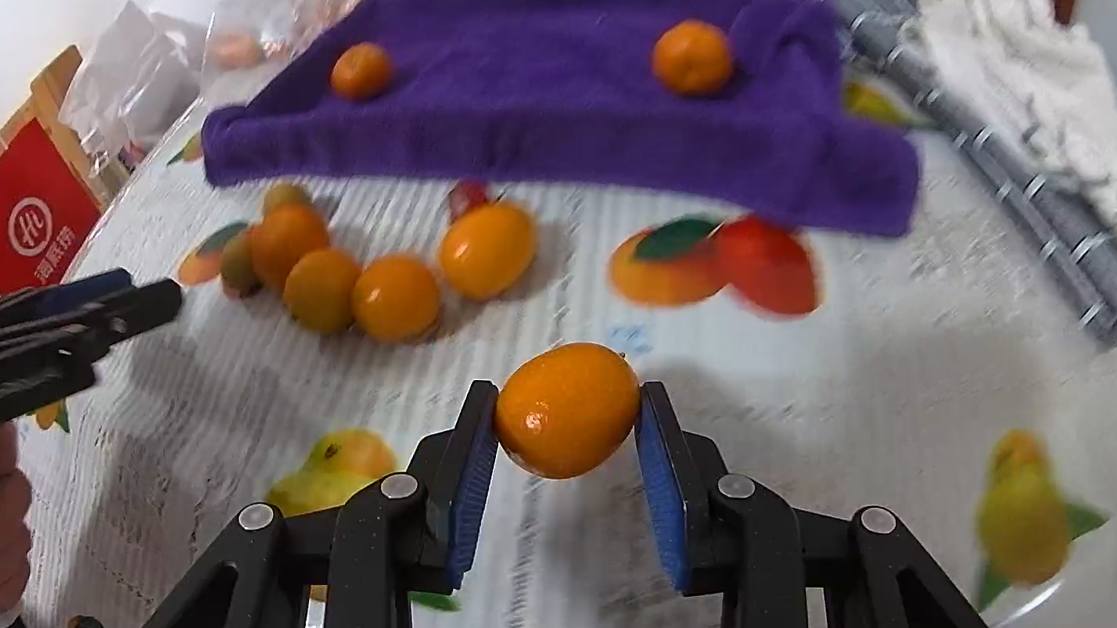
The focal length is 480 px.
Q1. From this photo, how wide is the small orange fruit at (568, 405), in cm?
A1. 3.5 centimetres

